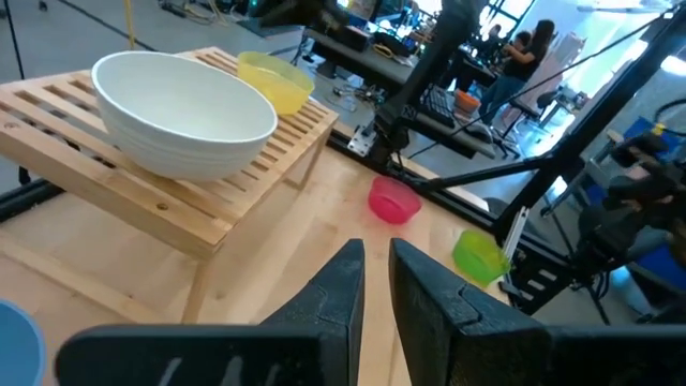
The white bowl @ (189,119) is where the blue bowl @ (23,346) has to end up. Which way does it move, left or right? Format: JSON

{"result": "right"}

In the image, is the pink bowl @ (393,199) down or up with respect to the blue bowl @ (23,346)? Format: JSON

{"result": "up"}

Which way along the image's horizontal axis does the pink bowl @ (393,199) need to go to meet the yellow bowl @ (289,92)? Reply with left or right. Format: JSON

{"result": "left"}

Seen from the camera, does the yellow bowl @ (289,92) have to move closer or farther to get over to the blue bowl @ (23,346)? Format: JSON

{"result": "closer"}

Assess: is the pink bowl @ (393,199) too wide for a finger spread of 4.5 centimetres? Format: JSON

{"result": true}

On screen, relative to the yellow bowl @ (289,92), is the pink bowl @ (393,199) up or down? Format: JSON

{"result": "down"}

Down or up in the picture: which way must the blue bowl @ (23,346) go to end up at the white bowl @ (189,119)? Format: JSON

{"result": "up"}

